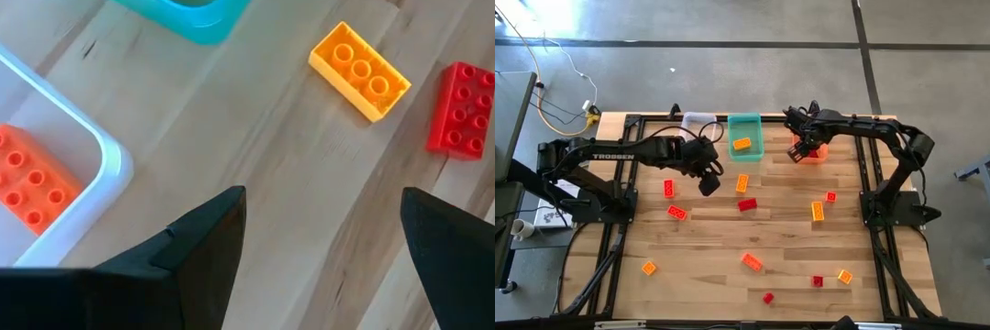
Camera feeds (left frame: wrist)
Say how far the tool tip is from the orange-red block at (18, 175). Reply in plain English.
My estimate: 7.6 in.
Is the yellow-orange block at (360, 72) positioned less than 3.1 in from the arm's fingertips? True or false?
False
Does reaching the red block at (462, 110) mean moving the hand left or right? Reply in plain English.
Should be right.
How much approach distance remains between the fingertips and the red block at (462, 110)? Reply in plain English.
Around 5.1 in forward.
